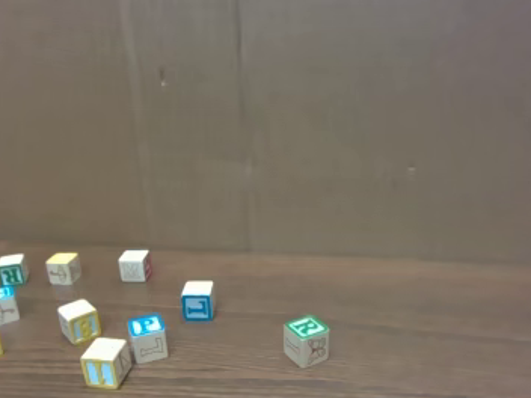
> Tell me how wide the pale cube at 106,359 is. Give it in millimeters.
Probably around 42 mm.
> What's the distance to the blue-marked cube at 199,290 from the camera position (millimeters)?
I'd say 493 mm.
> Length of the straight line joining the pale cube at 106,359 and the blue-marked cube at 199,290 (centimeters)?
I'd say 13.1 cm.
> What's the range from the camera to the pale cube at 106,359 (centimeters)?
Estimated at 39.6 cm.
